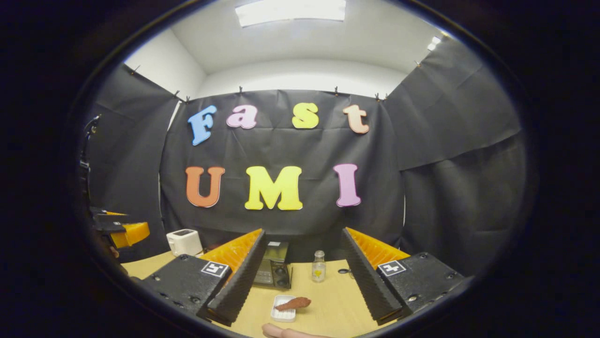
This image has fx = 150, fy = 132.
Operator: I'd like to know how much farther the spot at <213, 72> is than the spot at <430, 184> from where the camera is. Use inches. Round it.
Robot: Estimated 36 in.
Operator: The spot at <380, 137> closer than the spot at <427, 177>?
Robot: No.
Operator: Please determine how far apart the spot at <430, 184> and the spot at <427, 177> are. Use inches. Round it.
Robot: Best guess: 2 in.
